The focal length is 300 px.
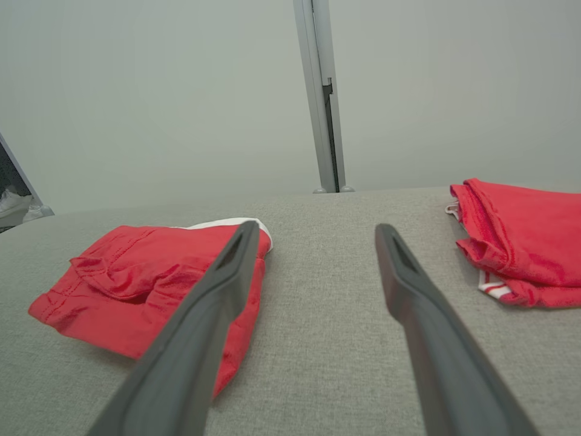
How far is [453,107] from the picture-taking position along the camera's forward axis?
592mm

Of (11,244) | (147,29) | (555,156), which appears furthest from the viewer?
(147,29)

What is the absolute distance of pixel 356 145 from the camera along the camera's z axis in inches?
27.21

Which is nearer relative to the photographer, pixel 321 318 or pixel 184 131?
pixel 321 318

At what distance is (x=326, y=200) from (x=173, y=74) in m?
0.532

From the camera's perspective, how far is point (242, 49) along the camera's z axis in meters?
0.647

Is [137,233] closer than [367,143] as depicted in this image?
Yes

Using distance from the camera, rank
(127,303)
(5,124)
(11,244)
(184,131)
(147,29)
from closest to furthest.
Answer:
(127,303)
(11,244)
(147,29)
(184,131)
(5,124)

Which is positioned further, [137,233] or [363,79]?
[363,79]

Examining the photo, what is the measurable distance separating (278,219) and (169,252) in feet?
0.530

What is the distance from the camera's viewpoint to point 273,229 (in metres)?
0.377

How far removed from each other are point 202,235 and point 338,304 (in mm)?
145

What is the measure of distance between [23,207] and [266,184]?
1.711 metres

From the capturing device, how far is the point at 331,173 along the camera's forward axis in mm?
751

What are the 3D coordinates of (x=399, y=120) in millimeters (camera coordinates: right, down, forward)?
(241, -219, 637)

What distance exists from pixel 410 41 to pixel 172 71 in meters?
0.537

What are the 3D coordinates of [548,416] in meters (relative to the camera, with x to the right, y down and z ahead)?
(0.146, 0.114, 0.150)

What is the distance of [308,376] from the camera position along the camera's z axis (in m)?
0.201

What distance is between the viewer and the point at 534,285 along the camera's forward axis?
215 millimetres

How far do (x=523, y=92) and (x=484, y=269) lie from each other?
1.725ft

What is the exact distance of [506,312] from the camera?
0.685 ft

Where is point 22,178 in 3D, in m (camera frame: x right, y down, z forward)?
(-0.914, -0.136, 1.069)

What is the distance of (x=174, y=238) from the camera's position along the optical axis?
296 mm
